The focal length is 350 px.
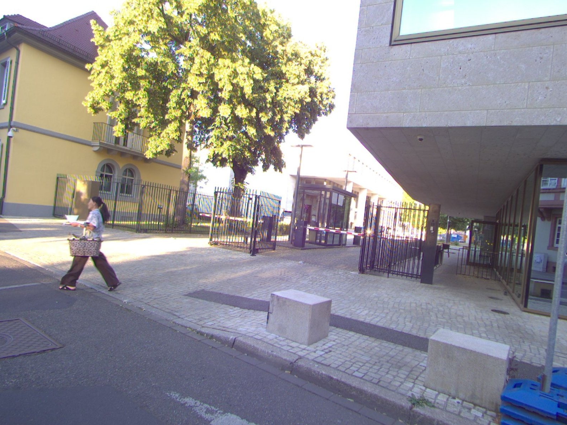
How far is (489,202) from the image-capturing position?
14746 mm

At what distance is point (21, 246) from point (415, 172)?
1099 centimetres

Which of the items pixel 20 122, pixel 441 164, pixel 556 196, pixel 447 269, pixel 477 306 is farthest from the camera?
pixel 556 196

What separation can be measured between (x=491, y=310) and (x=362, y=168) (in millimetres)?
56366

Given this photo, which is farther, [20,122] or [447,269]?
[20,122]

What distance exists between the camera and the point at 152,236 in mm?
14707

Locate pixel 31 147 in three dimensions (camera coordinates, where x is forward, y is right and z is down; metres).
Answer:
(17.08, -11.80, -2.91)

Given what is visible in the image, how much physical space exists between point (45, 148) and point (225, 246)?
36.0 ft

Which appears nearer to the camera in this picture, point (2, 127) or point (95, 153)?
point (2, 127)

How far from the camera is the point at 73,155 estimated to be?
18.8 metres

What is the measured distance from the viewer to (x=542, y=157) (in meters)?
6.54

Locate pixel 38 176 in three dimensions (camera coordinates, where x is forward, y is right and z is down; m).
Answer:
(17.45, -11.76, -1.63)

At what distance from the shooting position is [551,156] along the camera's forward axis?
637 centimetres

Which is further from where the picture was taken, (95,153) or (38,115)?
(95,153)

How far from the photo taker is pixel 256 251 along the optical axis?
491 inches

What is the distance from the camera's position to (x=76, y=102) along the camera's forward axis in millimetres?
18779

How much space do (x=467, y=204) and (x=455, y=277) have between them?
6662 millimetres

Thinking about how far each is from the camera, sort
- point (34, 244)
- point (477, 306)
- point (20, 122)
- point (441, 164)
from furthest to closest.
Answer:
point (20, 122)
point (34, 244)
point (441, 164)
point (477, 306)

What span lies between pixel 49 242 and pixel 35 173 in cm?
843

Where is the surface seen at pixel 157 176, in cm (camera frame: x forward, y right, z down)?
(2391, -837, -229)

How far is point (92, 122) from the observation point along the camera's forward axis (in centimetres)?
1960

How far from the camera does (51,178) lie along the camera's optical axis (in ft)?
59.0

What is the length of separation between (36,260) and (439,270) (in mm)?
12927
